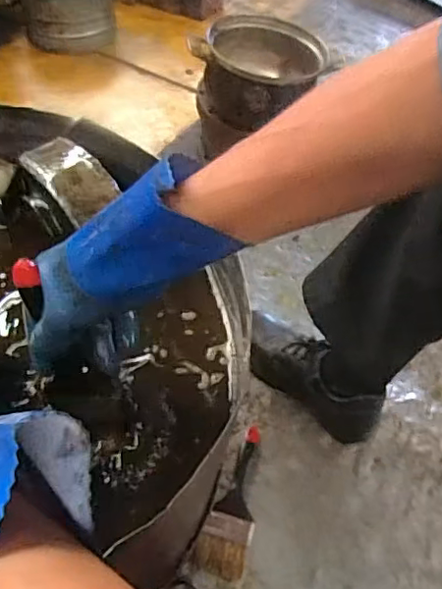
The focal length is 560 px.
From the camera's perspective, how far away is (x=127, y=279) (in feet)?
1.32

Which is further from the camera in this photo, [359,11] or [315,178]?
[359,11]

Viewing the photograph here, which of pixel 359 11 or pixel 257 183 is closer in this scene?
pixel 257 183

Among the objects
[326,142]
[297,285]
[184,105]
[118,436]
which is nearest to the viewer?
[326,142]

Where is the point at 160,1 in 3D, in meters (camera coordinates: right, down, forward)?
(-0.202, -0.981, 1.875)

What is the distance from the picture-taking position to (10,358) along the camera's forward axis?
0.53 meters

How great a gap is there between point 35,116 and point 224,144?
51.8 centimetres

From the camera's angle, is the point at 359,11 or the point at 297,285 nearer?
the point at 297,285

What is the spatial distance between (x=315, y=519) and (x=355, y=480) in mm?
89

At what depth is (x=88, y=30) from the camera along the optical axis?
1.59m

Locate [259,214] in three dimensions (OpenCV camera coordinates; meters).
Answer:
(0.026, -0.053, 0.376)

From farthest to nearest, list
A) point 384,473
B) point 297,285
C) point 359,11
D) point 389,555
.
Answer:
point 359,11, point 297,285, point 384,473, point 389,555

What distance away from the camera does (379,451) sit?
0.86 metres

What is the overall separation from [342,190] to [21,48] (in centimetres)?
164.5

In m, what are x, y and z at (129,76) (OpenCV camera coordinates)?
(-0.254, -0.604, 1.552)

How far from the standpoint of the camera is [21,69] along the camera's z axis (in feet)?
5.24

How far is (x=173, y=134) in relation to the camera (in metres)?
1.43

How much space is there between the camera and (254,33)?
4.018 feet

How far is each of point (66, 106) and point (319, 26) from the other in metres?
1.03

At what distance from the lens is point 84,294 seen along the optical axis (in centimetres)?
40.5

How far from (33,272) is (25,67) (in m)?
1.40

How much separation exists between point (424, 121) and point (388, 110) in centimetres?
2.2

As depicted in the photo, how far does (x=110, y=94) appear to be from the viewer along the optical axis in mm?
1514
